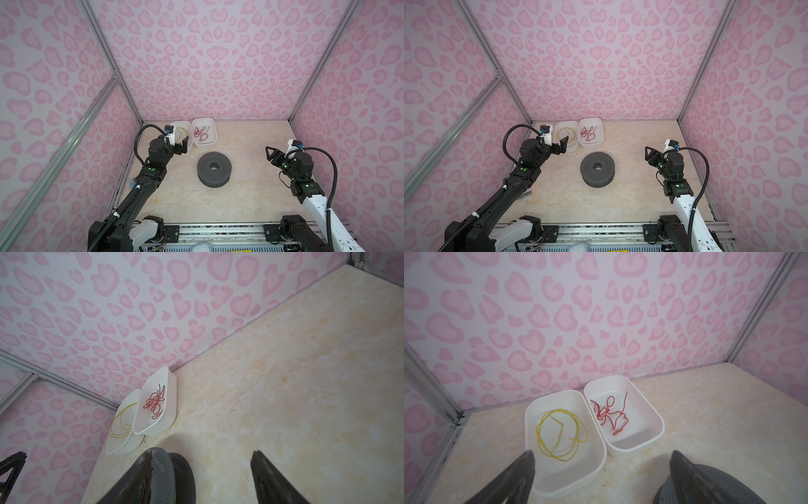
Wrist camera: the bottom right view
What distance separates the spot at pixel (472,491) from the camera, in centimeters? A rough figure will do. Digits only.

30

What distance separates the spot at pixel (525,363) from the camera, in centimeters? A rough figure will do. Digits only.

46

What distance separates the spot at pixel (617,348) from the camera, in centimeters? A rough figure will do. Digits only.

53

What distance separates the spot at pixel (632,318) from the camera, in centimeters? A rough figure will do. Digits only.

48

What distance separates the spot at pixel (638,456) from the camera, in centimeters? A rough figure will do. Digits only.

36

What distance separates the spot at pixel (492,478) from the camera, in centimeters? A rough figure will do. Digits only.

32

